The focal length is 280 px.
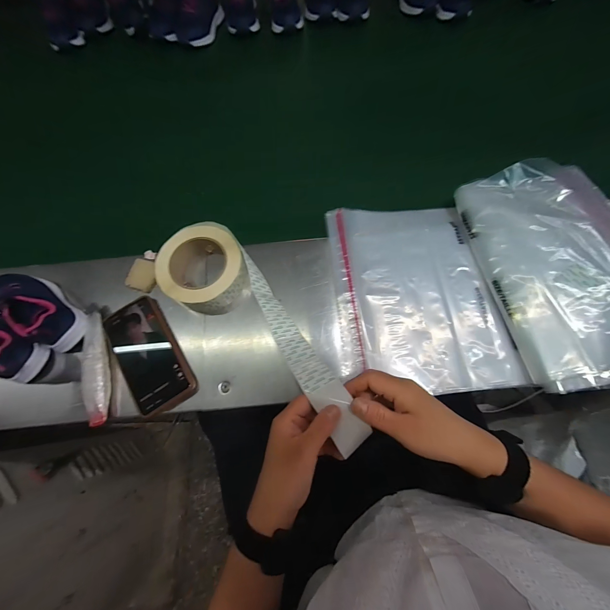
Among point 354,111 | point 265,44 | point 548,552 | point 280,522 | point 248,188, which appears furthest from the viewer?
point 248,188

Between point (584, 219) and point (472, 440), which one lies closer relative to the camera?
point (472, 440)

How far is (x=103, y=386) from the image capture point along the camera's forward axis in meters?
0.372

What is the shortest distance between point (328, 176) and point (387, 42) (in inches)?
12.66

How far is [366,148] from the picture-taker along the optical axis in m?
0.800

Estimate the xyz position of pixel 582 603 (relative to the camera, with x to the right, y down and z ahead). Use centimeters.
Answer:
(15.9, 17.1, 16.3)

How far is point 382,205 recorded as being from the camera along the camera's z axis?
0.860 m

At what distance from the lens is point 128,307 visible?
1.347ft

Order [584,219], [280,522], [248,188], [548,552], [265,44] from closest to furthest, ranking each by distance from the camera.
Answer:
[548,552] < [280,522] < [584,219] < [265,44] < [248,188]

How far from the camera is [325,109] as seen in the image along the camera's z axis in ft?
2.501

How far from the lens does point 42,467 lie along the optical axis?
55.8 cm

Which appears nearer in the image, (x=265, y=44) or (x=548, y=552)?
(x=548, y=552)

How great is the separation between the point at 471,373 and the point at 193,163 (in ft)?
2.855

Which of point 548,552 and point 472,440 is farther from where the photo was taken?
point 472,440

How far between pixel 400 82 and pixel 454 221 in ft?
1.620

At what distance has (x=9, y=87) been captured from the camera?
708 mm

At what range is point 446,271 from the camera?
420 mm

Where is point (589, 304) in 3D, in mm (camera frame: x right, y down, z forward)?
(343, -1, 344)

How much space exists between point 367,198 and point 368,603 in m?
0.853

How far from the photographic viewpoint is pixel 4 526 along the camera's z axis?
472mm

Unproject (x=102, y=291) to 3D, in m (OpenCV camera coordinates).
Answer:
(-0.324, -0.022, 0.455)

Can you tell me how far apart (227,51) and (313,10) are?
0.217m

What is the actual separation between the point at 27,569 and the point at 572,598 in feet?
2.503
